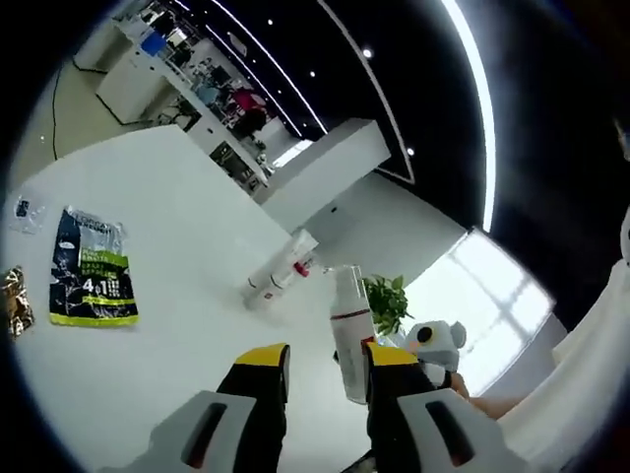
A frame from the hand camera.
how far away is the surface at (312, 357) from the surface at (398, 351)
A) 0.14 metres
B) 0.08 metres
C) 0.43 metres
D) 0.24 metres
C
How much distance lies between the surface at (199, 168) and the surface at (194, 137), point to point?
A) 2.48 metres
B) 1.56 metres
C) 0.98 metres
B
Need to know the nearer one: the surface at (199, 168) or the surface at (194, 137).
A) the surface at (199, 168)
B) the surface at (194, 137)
A
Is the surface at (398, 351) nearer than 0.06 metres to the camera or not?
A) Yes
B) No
B
